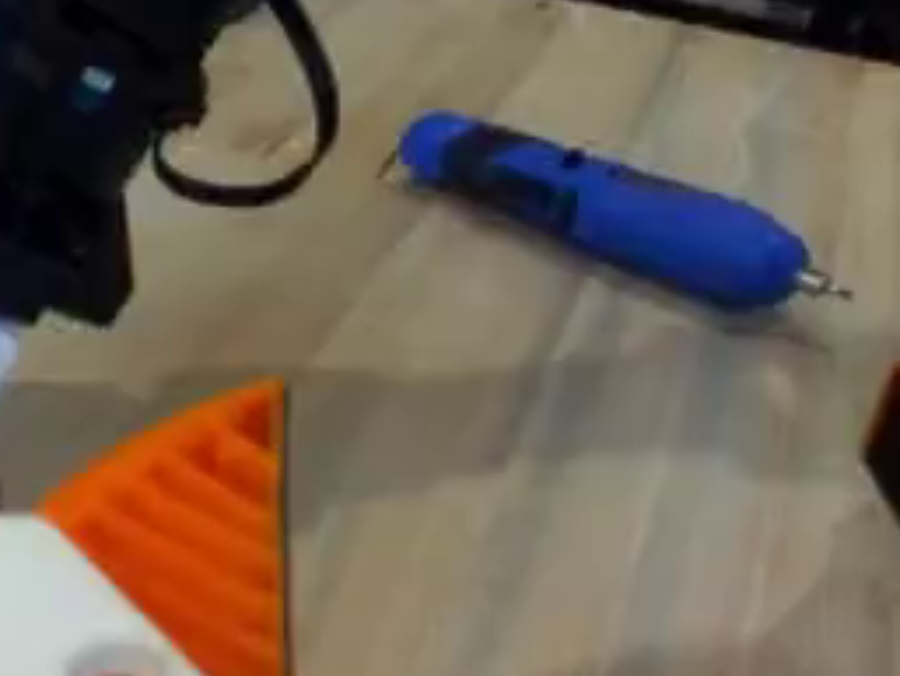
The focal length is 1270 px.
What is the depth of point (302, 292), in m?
0.569
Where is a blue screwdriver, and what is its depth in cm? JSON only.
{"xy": [691, 239], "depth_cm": 57.2}
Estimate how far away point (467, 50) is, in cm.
84.2
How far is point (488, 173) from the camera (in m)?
0.629
